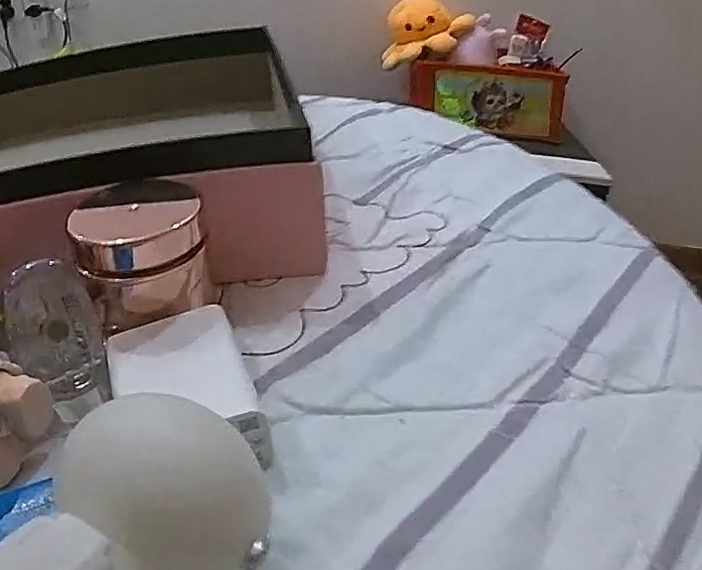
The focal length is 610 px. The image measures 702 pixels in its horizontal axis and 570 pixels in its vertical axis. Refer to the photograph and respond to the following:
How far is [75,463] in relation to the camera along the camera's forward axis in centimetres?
10.4

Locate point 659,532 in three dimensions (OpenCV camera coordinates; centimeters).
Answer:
(8.6, 5.9, 14.0)

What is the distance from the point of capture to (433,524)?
0.142m

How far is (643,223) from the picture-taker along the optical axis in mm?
1589

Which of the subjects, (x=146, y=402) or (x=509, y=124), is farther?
(x=509, y=124)

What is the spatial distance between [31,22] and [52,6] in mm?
68

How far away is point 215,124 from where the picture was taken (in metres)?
0.379

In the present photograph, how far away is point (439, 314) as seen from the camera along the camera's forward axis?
0.708ft

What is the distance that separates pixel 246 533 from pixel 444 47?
119.6cm

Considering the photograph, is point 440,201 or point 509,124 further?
point 509,124

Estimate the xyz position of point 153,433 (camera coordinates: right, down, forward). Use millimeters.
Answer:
(-37, 28, 109)

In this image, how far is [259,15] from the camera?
1.307 metres

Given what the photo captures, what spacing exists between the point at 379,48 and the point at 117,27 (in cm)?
60.4

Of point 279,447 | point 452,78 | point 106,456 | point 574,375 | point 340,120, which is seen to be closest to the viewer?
point 106,456

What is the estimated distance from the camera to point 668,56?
1335 millimetres

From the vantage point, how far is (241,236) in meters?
0.223

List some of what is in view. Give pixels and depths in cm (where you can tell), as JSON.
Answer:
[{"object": "rose-gold jar", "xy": [137, 256], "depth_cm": 17.3}, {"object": "clear handheld fan", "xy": [58, 336]}]

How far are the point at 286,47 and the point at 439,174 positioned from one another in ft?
3.810
